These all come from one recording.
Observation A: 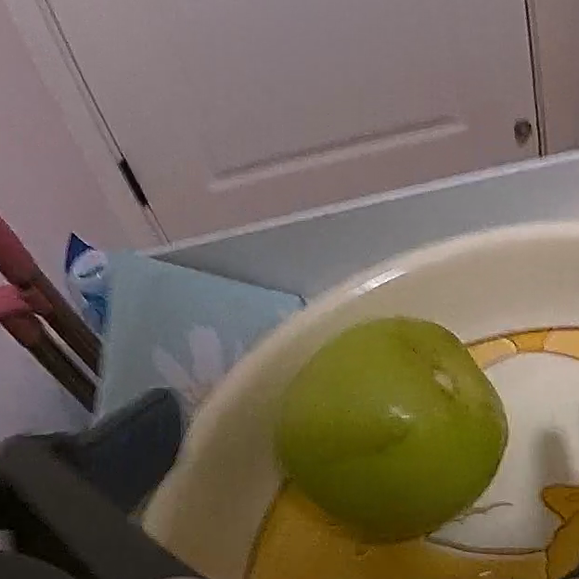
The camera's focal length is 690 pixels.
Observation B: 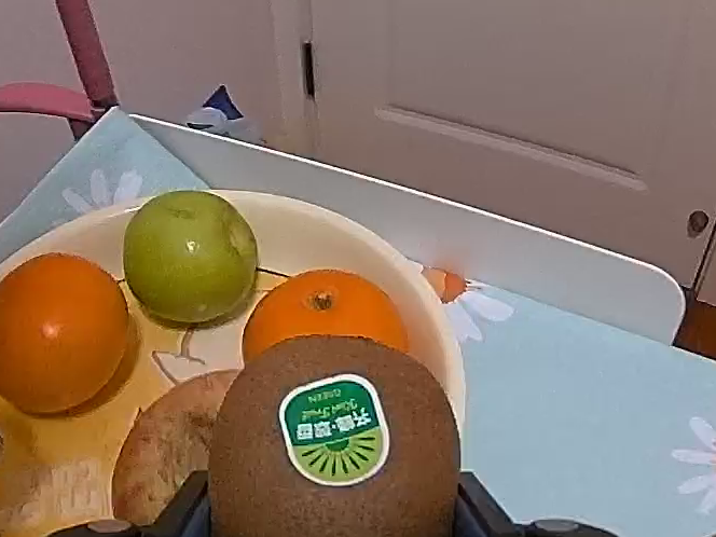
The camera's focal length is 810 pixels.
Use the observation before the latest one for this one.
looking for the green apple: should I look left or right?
Right
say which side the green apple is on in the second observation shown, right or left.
Left
